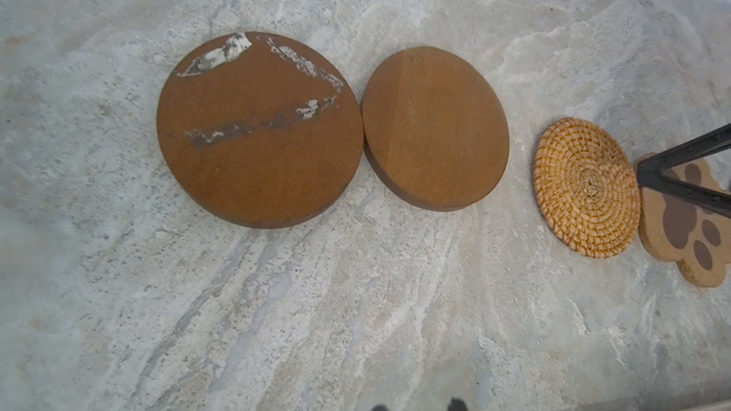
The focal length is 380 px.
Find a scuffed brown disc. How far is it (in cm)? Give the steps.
Location: (259, 128)
Opposite edges: (186, 55), (332, 201)
Apparent size = √((332 - 186)² + (201 - 55)²) = 206 px
True size ≈ 10.9 cm
Depth = focal length × true size / apparent size = 380 × 10.9 / 206 = 20.1 cm
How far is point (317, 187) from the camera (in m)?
0.218
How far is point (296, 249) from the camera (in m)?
0.217
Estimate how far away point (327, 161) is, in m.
0.224
